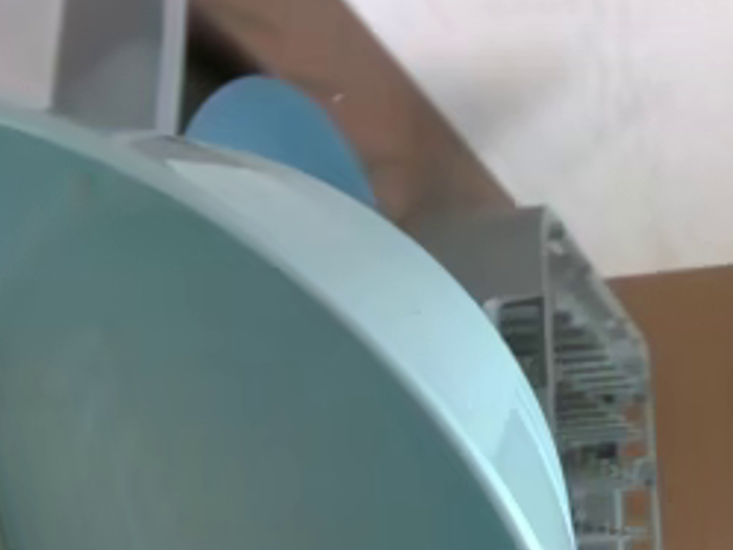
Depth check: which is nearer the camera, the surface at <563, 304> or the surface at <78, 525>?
surface at <78, 525>
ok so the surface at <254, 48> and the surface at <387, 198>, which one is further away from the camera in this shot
surface at <387, 198>
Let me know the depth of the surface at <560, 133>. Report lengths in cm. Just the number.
83
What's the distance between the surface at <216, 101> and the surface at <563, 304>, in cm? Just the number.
44
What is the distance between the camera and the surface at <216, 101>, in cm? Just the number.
39
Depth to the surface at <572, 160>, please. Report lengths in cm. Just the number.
87
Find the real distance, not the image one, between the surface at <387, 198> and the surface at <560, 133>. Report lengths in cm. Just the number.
24
